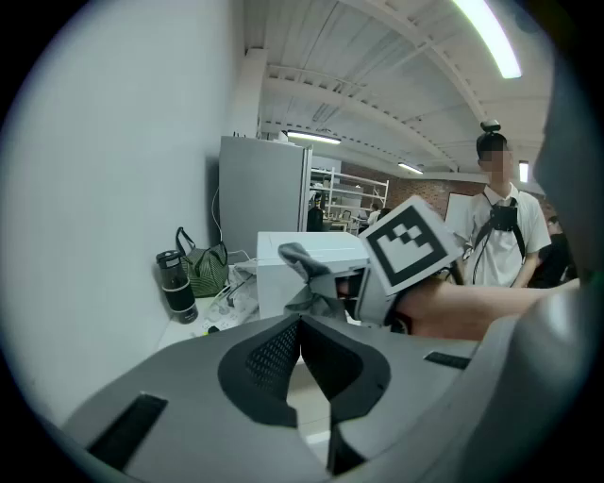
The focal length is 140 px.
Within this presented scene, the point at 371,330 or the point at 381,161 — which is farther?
the point at 381,161

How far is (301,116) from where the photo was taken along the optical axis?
235.9 centimetres

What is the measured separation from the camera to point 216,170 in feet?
2.866

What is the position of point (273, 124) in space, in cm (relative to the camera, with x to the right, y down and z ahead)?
(-66.0, -252.2, 265.3)

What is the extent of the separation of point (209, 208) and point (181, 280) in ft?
2.089

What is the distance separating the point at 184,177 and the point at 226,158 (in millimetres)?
284

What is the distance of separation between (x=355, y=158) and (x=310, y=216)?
2863 mm

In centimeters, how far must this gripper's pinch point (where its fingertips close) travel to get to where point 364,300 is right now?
6.2

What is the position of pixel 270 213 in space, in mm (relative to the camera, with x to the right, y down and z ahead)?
(-203, -153, 873)

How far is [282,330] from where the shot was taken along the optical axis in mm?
76

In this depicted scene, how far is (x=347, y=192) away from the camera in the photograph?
3.860 meters

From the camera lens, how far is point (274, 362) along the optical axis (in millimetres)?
66

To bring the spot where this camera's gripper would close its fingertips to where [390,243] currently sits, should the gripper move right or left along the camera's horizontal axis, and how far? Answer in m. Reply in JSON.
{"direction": "right", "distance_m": 0.067}

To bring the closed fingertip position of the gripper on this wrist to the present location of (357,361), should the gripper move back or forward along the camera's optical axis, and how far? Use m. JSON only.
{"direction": "back", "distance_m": 0.061}

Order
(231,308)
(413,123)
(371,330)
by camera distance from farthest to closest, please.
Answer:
1. (413,123)
2. (231,308)
3. (371,330)

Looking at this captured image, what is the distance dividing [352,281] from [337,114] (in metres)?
3.204

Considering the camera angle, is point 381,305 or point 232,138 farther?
point 232,138

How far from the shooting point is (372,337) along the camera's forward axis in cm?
6.2

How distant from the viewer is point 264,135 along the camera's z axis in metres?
2.960

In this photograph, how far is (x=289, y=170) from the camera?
85.9 cm

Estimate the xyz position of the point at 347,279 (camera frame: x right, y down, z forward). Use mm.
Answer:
(52, 49, 158)

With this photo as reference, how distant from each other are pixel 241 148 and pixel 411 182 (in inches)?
218.12

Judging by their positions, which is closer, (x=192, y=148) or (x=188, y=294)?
(x=188, y=294)

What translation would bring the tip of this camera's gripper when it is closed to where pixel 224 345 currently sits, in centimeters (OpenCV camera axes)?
(-4.6, -0.1, -5.6)

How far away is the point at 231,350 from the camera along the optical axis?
5.2cm

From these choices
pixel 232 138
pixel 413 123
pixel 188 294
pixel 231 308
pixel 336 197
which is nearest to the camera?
pixel 188 294

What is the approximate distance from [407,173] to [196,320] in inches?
240.61
